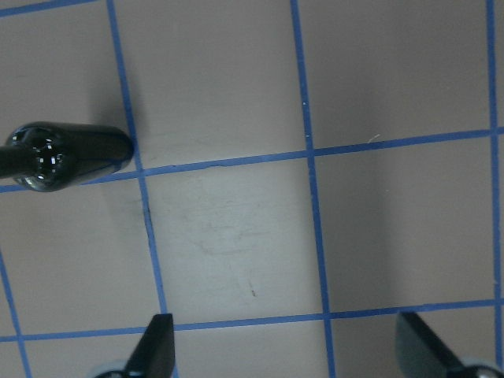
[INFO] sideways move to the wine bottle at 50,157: 213mm to the left
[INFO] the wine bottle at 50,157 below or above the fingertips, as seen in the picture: above
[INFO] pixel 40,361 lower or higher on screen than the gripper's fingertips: lower
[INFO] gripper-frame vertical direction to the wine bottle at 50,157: up
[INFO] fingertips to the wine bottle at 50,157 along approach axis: 205mm
